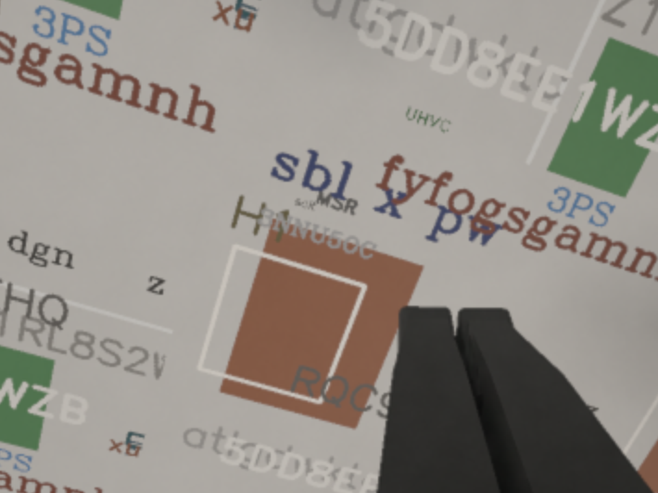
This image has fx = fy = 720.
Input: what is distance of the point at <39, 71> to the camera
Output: 17.0 centimeters
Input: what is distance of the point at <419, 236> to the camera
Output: 18.2 centimeters
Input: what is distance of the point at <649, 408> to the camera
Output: 20.0 centimeters
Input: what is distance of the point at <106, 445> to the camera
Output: 21.2 centimeters
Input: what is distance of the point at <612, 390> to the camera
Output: 19.8 centimeters
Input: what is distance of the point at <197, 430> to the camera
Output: 20.8 centimeters
